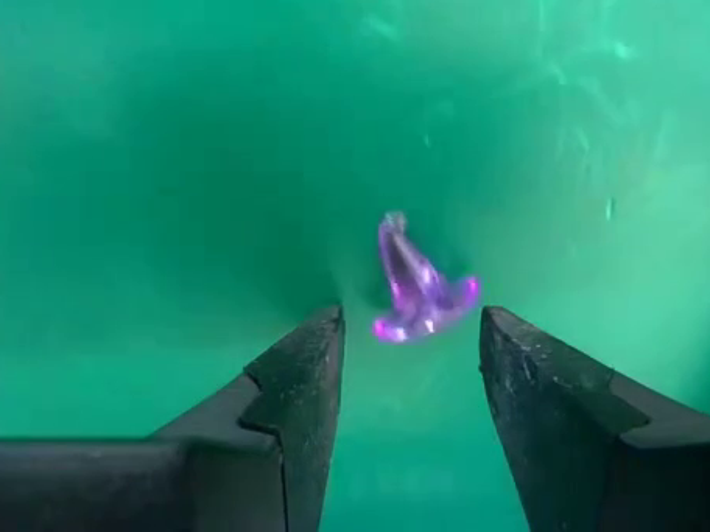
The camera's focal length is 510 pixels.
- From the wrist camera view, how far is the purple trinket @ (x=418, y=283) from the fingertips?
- 11 mm
